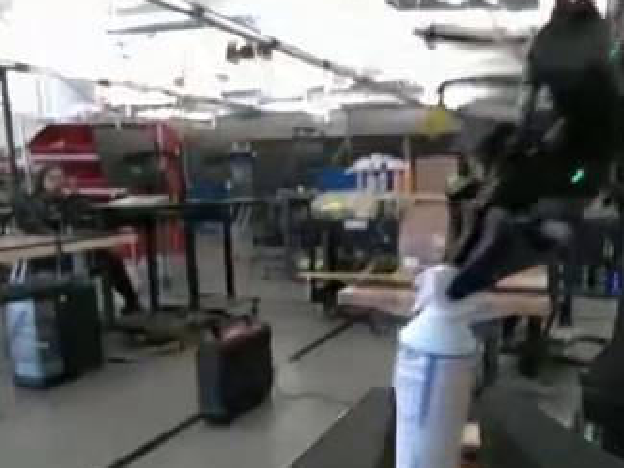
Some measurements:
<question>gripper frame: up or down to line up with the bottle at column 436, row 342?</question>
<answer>down</answer>
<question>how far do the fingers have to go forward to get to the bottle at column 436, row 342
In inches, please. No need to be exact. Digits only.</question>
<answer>14</answer>
